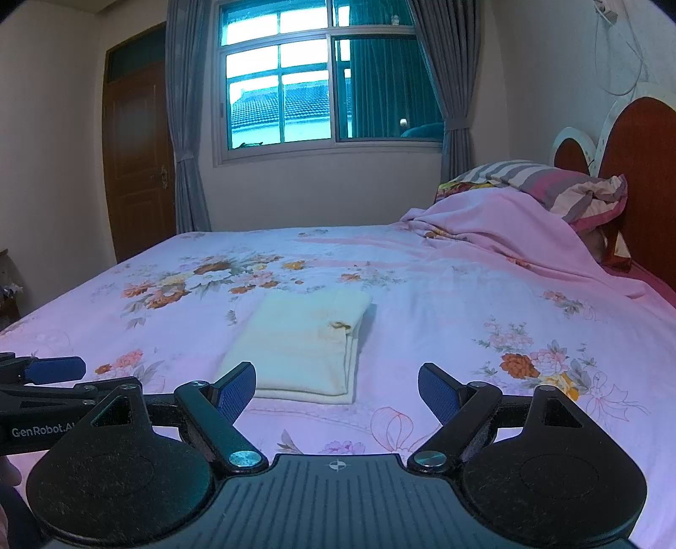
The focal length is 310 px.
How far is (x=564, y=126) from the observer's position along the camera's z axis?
1.037m

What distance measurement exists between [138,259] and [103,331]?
2.182 feet

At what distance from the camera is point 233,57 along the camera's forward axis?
70.99 inches

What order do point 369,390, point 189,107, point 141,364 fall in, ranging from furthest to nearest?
point 189,107 > point 141,364 > point 369,390

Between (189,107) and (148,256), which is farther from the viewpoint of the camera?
(189,107)

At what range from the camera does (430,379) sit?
0.382 ft

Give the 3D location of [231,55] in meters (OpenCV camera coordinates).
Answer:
(-0.797, -1.819, 1.799)

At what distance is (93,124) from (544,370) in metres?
3.285

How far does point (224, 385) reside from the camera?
4.06 inches

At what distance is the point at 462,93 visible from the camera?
1.603 m

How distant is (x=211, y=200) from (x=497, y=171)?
1.897m

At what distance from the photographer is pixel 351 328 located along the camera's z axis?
17.78 inches

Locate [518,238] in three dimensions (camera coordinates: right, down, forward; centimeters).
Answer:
(49.9, -15.2, 75.2)

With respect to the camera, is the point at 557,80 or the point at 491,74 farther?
the point at 491,74

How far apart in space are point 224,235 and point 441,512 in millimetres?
1506

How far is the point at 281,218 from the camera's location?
2107mm

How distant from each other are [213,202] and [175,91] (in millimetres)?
917

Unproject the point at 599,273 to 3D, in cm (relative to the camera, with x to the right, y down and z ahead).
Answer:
(71.2, -5.5, 62.8)

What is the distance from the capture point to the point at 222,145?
1.990 metres

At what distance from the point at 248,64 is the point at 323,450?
8.213 ft

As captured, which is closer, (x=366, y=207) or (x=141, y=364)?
(x=141, y=364)

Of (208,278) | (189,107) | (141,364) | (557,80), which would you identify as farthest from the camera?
(189,107)

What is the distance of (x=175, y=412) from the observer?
0.269 feet
